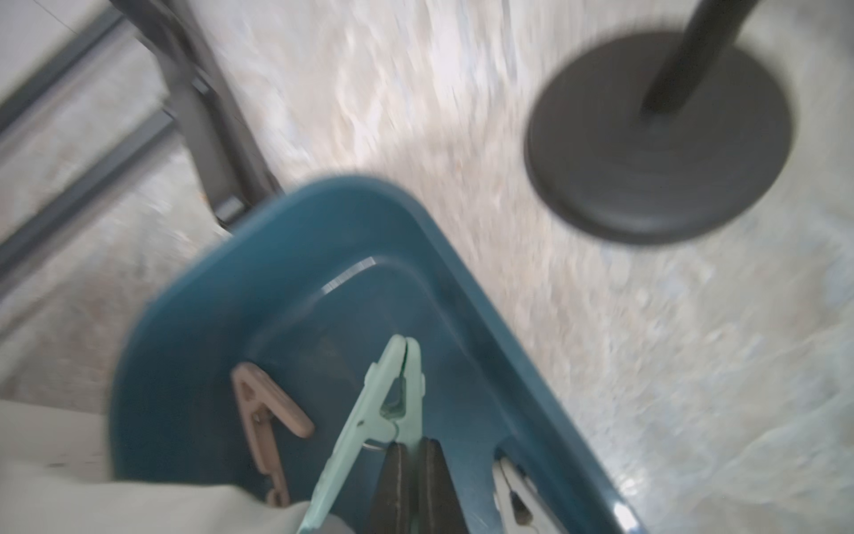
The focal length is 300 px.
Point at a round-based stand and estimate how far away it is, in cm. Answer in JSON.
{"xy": [660, 139], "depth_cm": 14.4}
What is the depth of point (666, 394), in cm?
13.7
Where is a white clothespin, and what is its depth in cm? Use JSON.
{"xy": [513, 490], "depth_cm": 13.2}
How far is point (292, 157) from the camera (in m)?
0.222
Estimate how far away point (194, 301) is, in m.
0.145
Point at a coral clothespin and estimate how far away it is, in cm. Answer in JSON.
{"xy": [263, 406], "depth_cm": 17.1}
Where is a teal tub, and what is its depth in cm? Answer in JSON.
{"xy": [323, 198], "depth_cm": 13.2}
